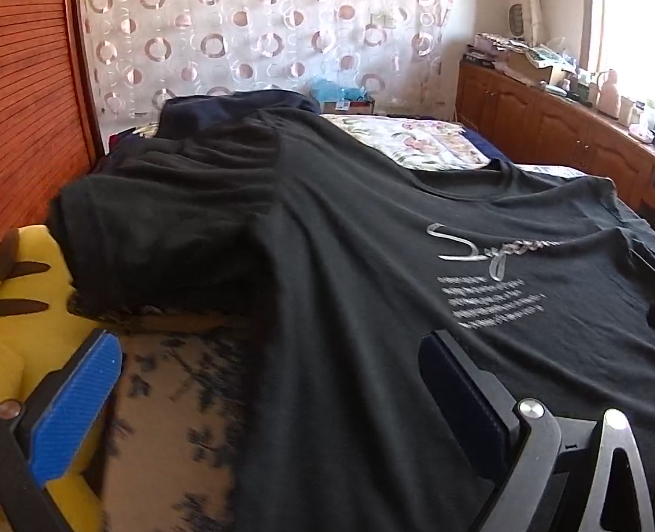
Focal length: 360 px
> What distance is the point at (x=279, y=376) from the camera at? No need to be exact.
The camera is 15 cm from the point at (x=279, y=376).
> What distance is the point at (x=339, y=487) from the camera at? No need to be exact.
The camera is 14 cm from the point at (x=339, y=487).
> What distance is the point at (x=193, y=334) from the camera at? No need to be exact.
The camera is 22 cm from the point at (x=193, y=334).
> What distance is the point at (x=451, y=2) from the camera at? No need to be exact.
The camera is 162 cm from the point at (x=451, y=2).
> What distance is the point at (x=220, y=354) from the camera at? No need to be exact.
The camera is 21 cm from the point at (x=220, y=354).
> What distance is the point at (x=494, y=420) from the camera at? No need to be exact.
The camera is 7 cm from the point at (x=494, y=420).
